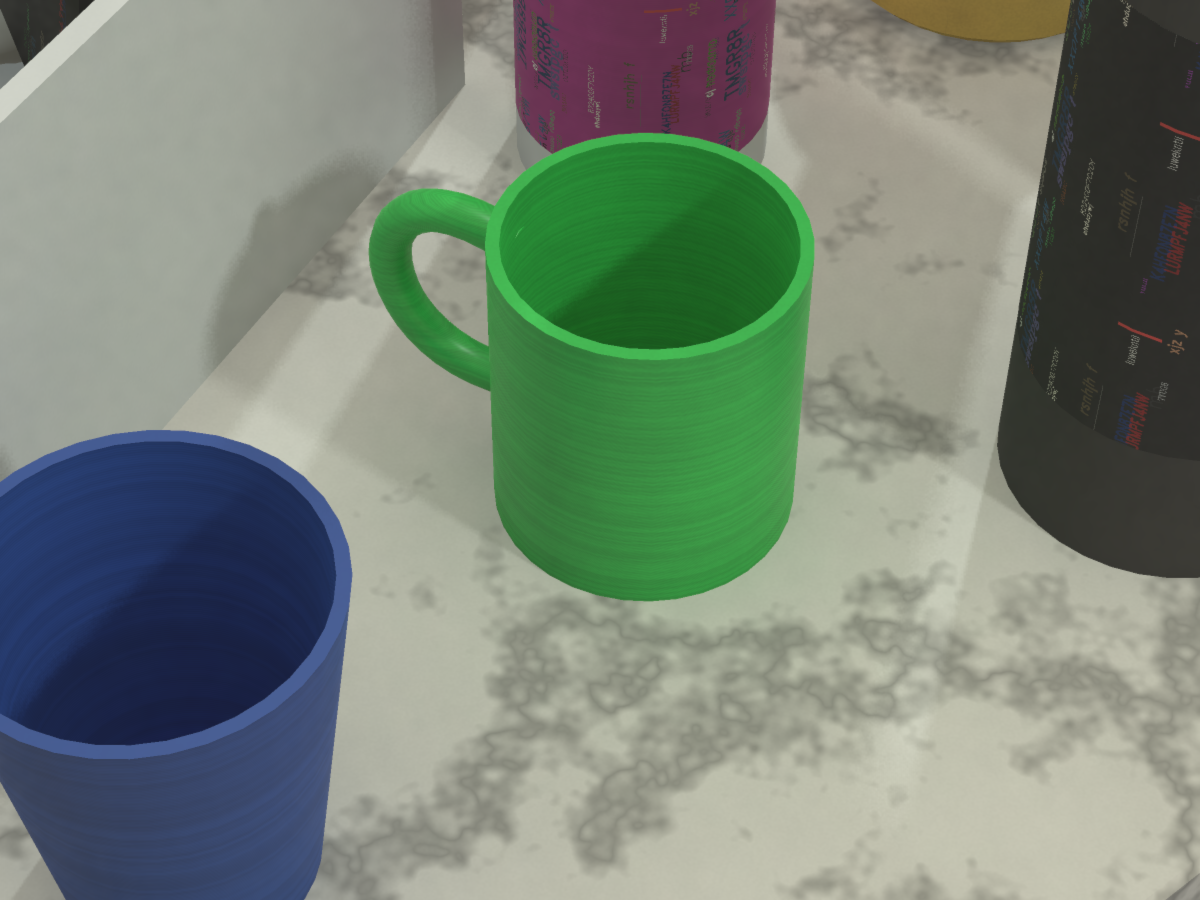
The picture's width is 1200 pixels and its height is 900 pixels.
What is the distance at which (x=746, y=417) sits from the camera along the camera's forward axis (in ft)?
1.852

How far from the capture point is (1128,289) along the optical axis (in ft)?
1.799

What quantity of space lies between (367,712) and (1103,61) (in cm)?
20.9

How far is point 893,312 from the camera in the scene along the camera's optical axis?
662 millimetres

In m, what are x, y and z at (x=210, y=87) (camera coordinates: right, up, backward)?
(-0.088, 0.082, -0.597)

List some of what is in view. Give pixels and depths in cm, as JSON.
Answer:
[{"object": "mug", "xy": [615, 422], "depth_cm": 55.7}]

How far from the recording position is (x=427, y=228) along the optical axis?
591mm

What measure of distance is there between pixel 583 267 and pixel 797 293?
7.2 cm

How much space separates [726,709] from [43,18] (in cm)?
23.9

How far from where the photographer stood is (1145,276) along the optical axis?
21.38 inches

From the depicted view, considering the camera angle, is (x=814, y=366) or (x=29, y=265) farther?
(x=814, y=366)

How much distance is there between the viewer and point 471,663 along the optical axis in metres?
0.588

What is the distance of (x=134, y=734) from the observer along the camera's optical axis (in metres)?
0.561

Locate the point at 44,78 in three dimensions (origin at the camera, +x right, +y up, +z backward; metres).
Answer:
(-0.112, 0.075, -0.536)

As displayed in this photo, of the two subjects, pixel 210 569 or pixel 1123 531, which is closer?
pixel 210 569

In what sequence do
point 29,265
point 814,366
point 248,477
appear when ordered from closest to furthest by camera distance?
point 248,477 → point 29,265 → point 814,366

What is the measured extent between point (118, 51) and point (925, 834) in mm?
236

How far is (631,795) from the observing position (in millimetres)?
564
